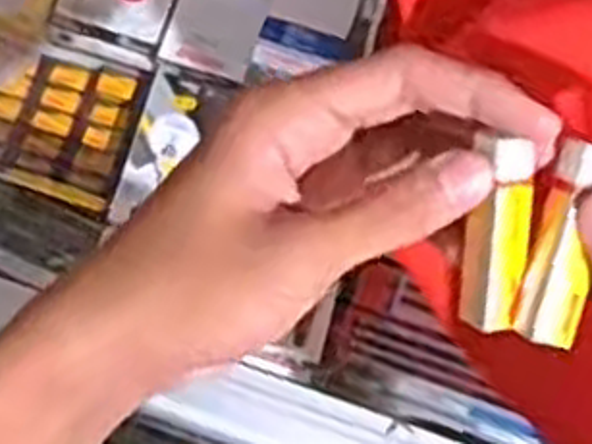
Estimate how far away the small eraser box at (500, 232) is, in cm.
36.5
